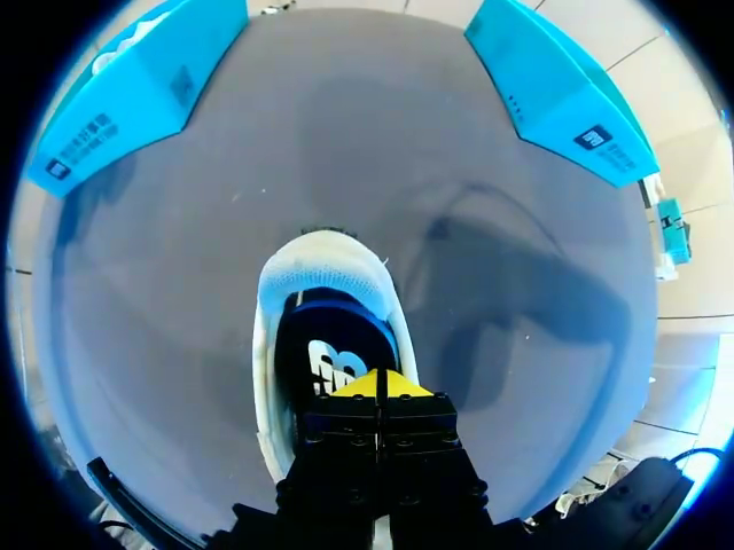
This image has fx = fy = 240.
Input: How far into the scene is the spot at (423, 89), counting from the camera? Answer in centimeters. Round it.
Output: 22 centimeters
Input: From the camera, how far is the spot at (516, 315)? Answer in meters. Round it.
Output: 0.22 meters
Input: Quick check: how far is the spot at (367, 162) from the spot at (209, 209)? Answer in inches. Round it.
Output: 6 inches
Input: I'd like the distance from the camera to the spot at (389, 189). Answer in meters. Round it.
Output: 0.20 meters
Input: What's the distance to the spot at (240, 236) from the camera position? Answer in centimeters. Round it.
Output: 17 centimeters
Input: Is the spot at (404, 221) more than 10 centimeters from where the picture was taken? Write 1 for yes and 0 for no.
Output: 1
